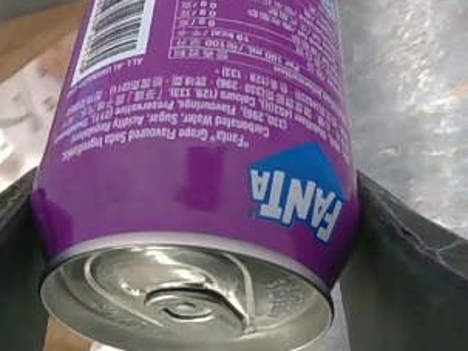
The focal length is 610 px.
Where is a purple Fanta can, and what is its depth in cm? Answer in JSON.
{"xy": [196, 209], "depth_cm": 9.3}
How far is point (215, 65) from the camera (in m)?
0.11
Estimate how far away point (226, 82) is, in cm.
10.5
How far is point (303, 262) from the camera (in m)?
0.10
